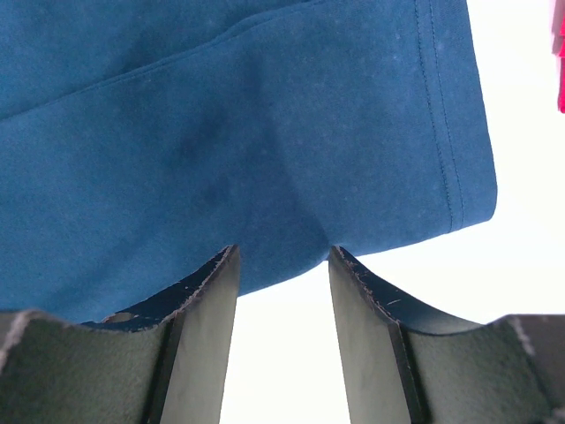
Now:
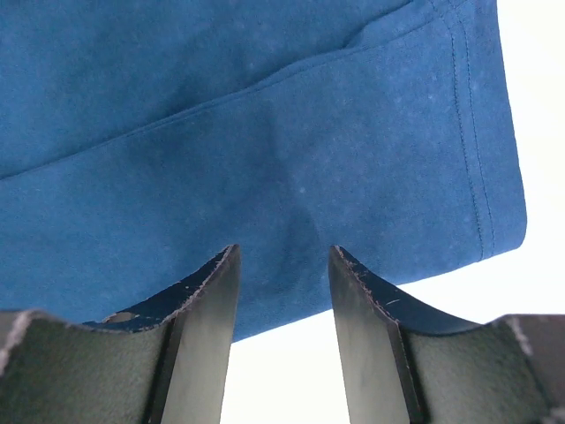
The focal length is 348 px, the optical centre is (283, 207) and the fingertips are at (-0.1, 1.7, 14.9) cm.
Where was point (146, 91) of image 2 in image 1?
[101, 46]
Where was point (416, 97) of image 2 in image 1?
[379, 57]
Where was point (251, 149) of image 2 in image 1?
[208, 108]
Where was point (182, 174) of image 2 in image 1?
[140, 134]
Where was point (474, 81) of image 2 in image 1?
[439, 41]
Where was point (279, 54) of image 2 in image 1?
[237, 10]
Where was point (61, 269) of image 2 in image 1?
[15, 231]
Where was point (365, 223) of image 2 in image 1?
[328, 187]
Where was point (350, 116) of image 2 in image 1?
[311, 75]
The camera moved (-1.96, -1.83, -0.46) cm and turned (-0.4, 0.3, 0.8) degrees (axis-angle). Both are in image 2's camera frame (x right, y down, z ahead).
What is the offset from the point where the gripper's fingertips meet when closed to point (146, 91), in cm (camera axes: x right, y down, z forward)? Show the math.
Match in image 1: (101, 46)
Lens distortion: small
With the camera's turn undone = (101, 46) rotated by (0.4, -0.3, -0.8) degrees = (96, 45)
Shift in x = 96 − 146 = -50 px
Pixels from centre = 96 − 283 = -187 px
Depth = (focal length × move right − pixels from centre × move ahead) / shift = (348 × (-1.96) − (-187) × (-0.46)) / (-50) = (-682.08 − 86.02) / (-50) = -768.1 / (-50) = 15.4 cm
Right of the camera = (x − centre x) × depth / focal length = (146 − 283) × 15.4 / 348 = -6.1 cm
Down from the camera = (y − centre y) × depth / focal length = (91 − 207) × 15.4 / 348 = -5.1 cm
From the fingertips = (right, down, depth) − fingertips = (-6.1, -5.1, 15.4) − (-0.1, 1.7, 14.9) = (-6.0, -6.8, 0.5) cm
Between the fingers? no
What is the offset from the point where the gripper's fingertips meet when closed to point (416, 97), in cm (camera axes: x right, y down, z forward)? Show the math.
Match in image 1: (379, 57)
Lens distortion: small
With the camera's turn undone = (379, 57) rotated by (0.4, -0.3, -0.8) degrees = (375, 53)
Shift in y = 53 − 97 = -44 px
Pixels from centre = 53 − 207 = -154 px
Depth = (focal length × move down − pixels from centre × move ahead) / shift = (348 × (-1.83) − (-154) × (-0.46)) / (-44) = (-636.84 − 70.84) / (-44) = -707.68 / (-44) = 16.1 cm
Right of the camera = (x − centre x) × depth / focal length = (416 − 283) × 16.1 / 348 = 6.2 cm
Down from the camera = (y − centre y) × depth / focal length = (97 − 207) × 16.1 / 348 = -5.1 cm
From the fingertips = (right, down, depth) − fingertips = (6.2, -5.1, 16.1) − (-0.1, 1.7, 14.9) = (6.3, -6.8, 1.2) cm
Between the fingers? no
